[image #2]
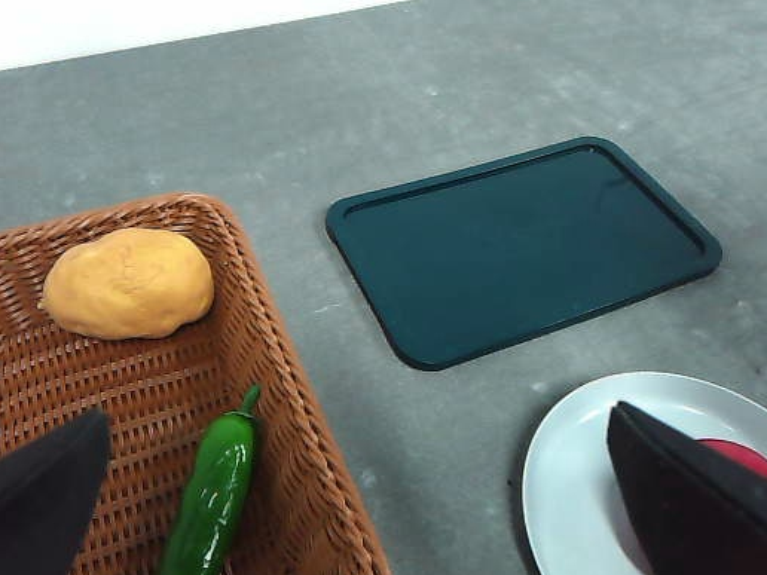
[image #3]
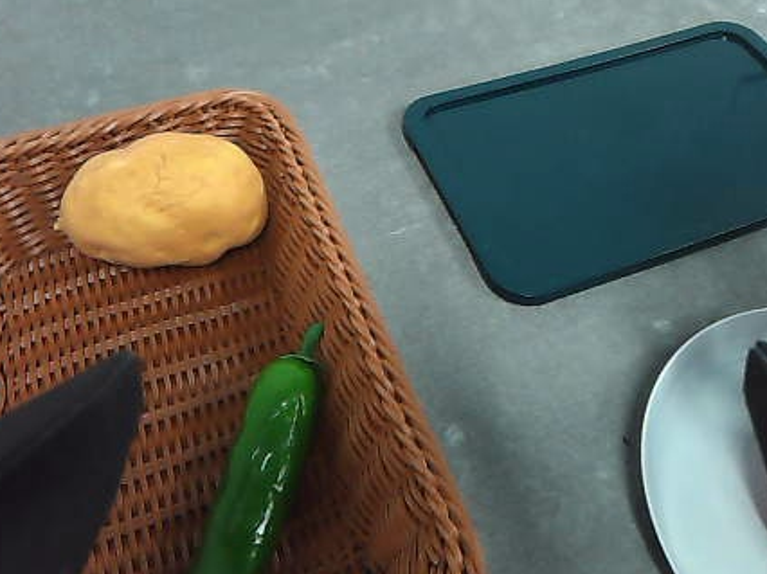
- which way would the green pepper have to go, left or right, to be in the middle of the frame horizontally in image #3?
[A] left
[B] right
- [B] right
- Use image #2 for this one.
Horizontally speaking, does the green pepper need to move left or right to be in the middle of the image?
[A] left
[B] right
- [B] right
